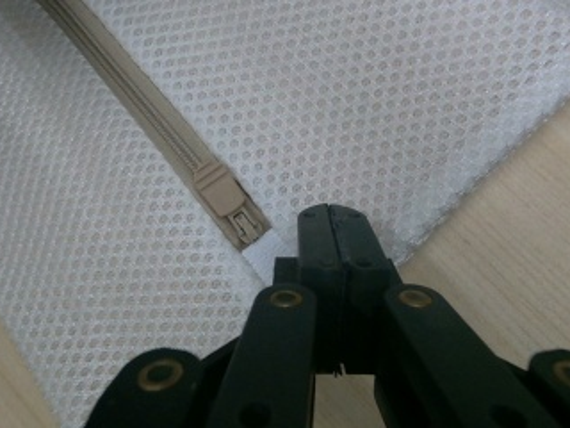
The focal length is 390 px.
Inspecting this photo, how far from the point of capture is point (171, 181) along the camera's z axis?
125mm

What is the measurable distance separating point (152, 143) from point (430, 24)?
0.096 meters

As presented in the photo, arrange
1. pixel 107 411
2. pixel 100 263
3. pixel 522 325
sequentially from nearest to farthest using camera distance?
1. pixel 107 411
2. pixel 522 325
3. pixel 100 263

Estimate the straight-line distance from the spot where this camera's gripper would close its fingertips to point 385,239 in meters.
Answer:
0.018

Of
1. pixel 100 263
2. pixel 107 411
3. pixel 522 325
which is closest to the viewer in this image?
pixel 107 411

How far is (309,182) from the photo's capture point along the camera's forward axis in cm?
11.9

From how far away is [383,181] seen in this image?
11.5cm

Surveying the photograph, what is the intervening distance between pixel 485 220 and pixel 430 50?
54 millimetres

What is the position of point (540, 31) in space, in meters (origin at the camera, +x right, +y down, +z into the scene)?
(0.077, -0.055, 0.114)

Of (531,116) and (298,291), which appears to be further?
(531,116)

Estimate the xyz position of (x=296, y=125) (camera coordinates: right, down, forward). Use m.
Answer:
(0.004, -0.028, 0.122)

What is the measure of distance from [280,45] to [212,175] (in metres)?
0.048

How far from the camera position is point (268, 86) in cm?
12.5

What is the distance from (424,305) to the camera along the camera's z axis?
2.43 inches

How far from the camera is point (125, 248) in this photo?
0.125 meters

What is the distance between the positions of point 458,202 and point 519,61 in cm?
4.7

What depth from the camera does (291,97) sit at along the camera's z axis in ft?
0.404

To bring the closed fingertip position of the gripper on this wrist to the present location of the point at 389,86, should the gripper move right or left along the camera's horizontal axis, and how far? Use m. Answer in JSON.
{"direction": "right", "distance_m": 0.020}

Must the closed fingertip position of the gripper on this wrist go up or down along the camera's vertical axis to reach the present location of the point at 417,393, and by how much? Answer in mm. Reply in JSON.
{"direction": "down", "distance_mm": 18}

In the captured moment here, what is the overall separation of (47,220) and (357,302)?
0.367 ft

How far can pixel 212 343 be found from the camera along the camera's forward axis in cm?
11.5

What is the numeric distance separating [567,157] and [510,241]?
0.030m

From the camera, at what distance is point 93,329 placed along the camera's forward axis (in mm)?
123

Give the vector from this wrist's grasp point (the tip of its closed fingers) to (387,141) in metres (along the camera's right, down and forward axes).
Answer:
(0.019, -0.028, 0.004)

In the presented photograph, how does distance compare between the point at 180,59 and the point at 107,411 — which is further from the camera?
the point at 180,59

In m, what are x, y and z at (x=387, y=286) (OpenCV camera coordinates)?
(0.018, 0.013, 0.069)

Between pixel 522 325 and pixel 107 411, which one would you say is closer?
pixel 107 411
